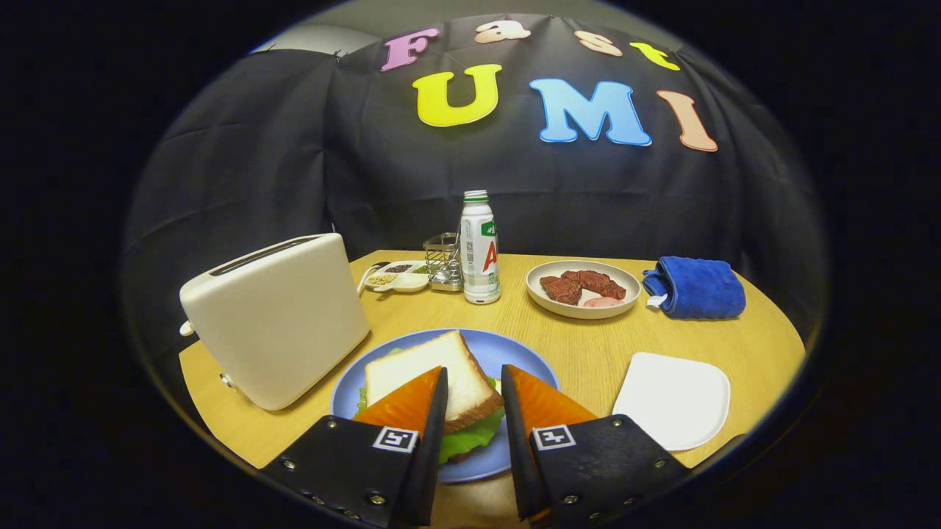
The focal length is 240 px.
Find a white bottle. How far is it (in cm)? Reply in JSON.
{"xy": [479, 250], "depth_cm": 37.3}
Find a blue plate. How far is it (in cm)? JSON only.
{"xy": [514, 353], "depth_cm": 24.4}
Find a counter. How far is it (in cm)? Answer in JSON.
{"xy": [588, 345], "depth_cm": 27.6}
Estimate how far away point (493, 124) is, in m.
0.603
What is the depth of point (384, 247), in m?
0.836
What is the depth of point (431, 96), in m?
0.598
